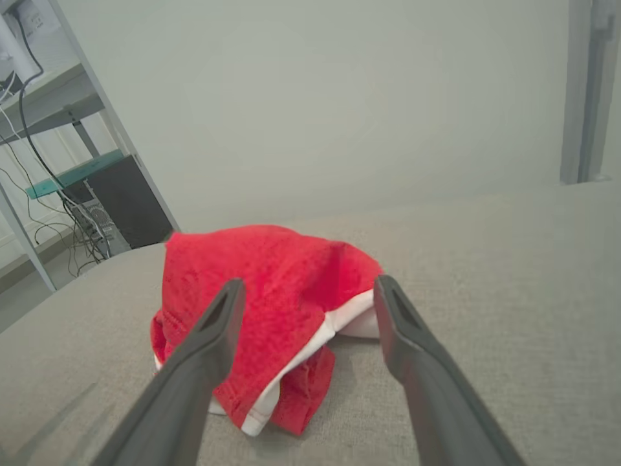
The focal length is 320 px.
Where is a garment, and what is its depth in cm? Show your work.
Pixel: (306, 274)
Endpoints: (245, 431), (283, 227)
Apparent size = √((283 − 245)² + (431 − 227)²) = 208 px
Physical size ≈ 12.6 cm
Depth = focal length × physical size / apparent size = 320 × 12.6 / 208 = 19.4 cm
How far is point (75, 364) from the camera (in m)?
0.321
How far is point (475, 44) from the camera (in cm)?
52.1
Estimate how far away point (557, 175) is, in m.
0.591
